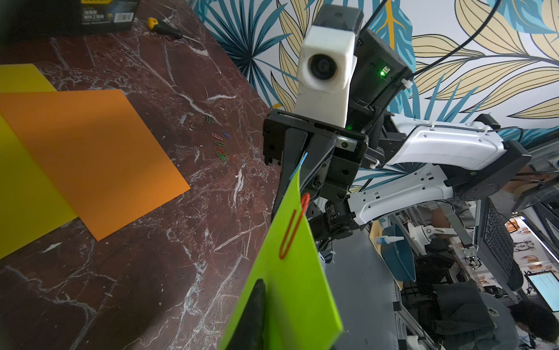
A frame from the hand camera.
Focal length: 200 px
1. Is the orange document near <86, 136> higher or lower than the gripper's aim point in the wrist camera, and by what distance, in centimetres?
It's 0.3 centimetres up.
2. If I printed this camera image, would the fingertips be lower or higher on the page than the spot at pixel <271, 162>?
The fingertips are lower in the camera image.
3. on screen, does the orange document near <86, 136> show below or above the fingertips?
The orange document near <86, 136> appears above the fingertips in the photo.
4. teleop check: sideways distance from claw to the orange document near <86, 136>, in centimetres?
About 28.7 centimetres left, I think.
